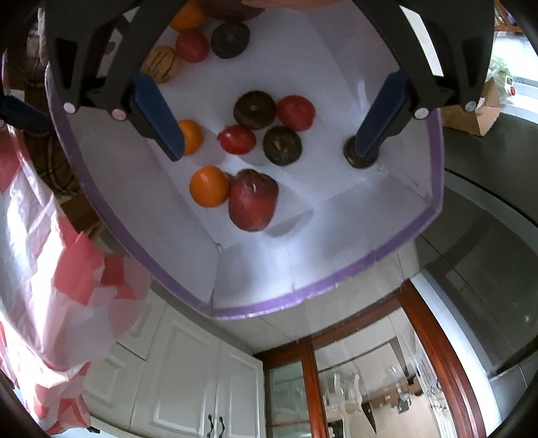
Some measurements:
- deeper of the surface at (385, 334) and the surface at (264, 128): surface at (385, 334)
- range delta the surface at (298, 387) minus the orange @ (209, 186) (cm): 73.9
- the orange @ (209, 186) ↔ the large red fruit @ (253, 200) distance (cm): 4.9
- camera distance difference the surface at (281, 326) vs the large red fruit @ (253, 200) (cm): 85.4
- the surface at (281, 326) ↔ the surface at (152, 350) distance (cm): 72.4
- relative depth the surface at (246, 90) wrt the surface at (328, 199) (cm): -6.3
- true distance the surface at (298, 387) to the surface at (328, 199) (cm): 129.3
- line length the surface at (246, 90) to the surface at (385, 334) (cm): 176.8
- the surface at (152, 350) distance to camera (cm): 57.8
